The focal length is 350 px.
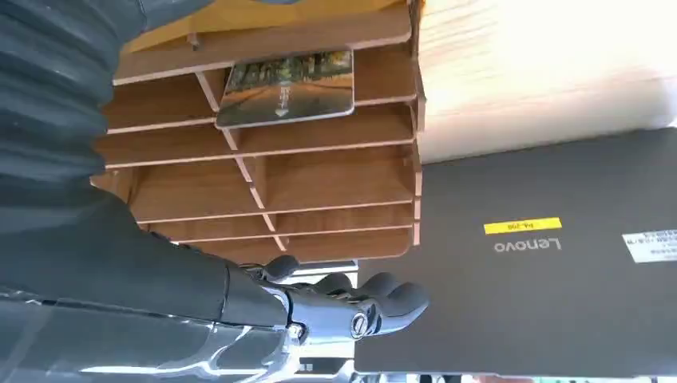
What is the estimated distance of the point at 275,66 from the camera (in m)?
0.147

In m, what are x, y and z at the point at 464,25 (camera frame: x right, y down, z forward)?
(0.082, -0.110, 0.225)

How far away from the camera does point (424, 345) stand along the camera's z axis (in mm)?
322

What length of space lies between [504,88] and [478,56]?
0.060 meters

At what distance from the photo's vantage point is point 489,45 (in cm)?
24.5

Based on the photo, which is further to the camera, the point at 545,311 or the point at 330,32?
the point at 545,311

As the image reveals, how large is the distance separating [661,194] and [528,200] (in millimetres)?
118

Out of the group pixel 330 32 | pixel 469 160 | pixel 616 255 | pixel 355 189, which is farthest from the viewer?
pixel 469 160

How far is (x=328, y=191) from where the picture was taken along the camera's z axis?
226 mm

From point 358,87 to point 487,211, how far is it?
10.91 inches

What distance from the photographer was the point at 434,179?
43.2 centimetres

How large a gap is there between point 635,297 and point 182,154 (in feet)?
1.223

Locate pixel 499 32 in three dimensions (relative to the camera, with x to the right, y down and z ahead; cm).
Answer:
(10.9, -11.0, 23.2)

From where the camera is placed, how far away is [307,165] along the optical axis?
23.7 centimetres

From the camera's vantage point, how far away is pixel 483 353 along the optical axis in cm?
30.3

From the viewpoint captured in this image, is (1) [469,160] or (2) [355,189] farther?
(1) [469,160]

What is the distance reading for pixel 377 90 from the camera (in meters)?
0.163
